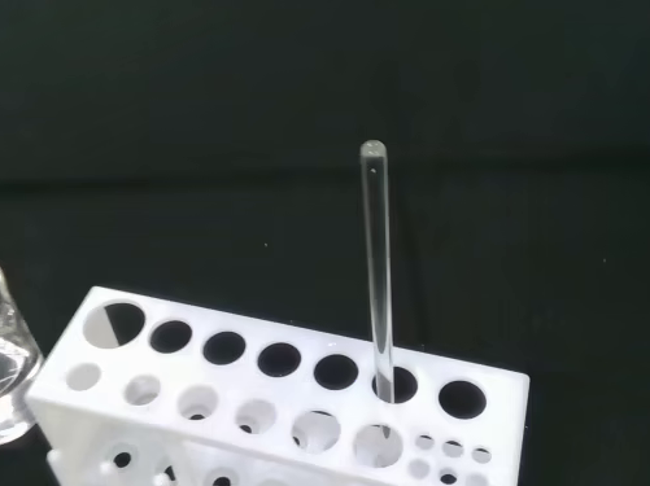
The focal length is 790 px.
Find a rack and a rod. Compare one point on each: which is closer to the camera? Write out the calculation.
Rack: at (289, 445), depth ~ 34.7 cm
Rod: at (378, 270), depth ~ 28.7 cm
Comparison: 28.7 < 34.7
Closer: rod
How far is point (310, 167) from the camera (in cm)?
60.6
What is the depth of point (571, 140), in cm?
61.5
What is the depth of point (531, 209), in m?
0.56
